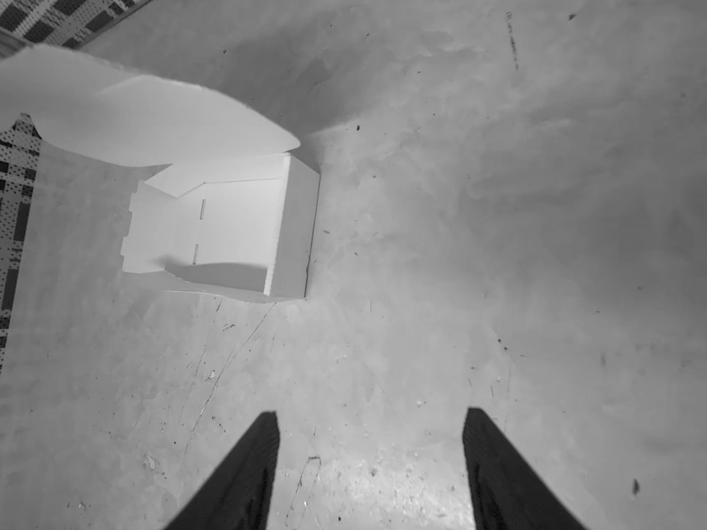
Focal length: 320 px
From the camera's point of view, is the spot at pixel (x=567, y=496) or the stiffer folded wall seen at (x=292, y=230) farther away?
The stiffer folded wall seen at (x=292, y=230).
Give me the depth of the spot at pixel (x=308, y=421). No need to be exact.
25cm.
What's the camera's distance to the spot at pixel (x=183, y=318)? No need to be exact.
34cm.
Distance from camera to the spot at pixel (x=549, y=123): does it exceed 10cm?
Yep.
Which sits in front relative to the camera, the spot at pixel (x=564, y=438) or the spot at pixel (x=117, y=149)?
The spot at pixel (x=564, y=438).
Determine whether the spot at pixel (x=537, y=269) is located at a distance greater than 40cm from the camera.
Nope.
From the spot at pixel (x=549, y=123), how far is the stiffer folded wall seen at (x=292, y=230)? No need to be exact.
19cm.
